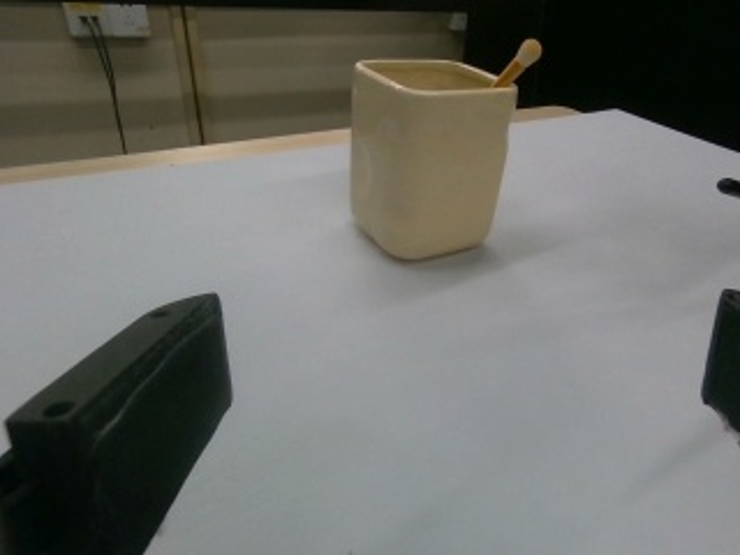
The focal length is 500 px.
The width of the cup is 0.10 metres.
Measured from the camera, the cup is 0.27 metres away.
